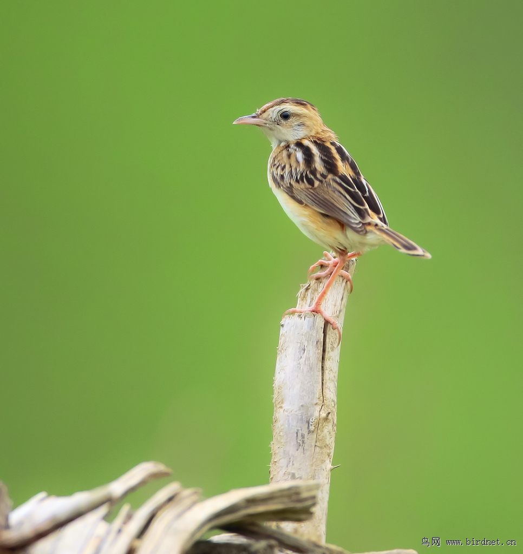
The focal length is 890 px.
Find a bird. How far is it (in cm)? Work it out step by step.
Pixel: (322, 192)
Edges: (276, 99), (339, 340)
Apparent span = √((339 - 276)² + (340 - 99)²) = 249 px
Real span ≈ 12.1 cm
Depth = focal length × real span / apparent span = 890 × 12.1 / 249 = 43.2 cm
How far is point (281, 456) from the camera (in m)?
0.31
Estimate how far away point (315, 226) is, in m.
0.42
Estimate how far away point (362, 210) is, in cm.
40.9
